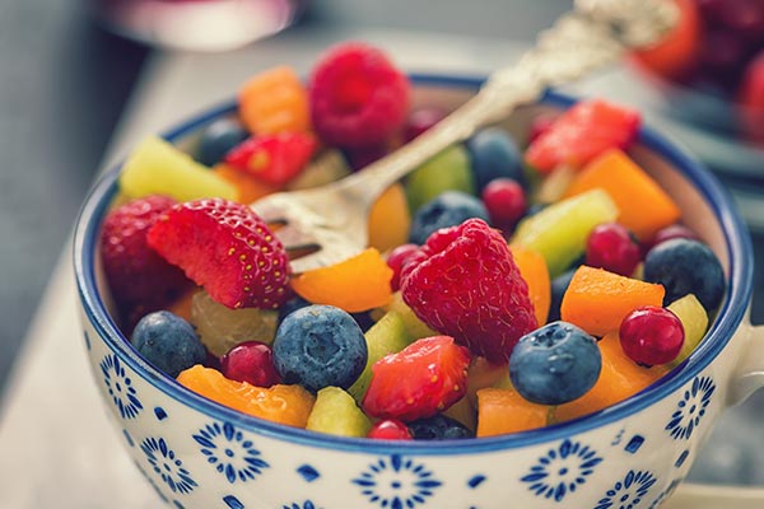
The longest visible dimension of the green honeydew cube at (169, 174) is 0.023m.
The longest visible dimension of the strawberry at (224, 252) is 0.027m.
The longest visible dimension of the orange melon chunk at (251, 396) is 0.023m.
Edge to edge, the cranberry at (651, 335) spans 0.011m.
